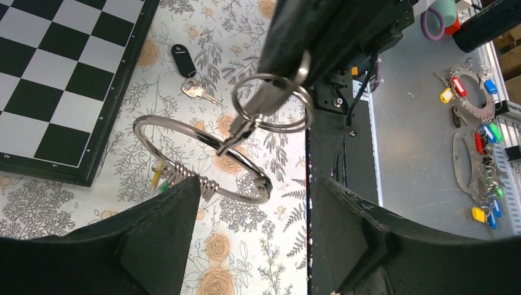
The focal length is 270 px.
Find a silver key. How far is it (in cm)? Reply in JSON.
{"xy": [190, 88], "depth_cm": 33.4}
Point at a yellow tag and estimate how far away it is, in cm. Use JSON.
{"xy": [478, 213], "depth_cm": 47.2}
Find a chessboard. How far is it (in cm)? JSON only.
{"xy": [71, 40], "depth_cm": 27.5}
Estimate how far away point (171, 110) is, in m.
0.32
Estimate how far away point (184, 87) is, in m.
0.33
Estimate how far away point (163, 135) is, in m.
0.30
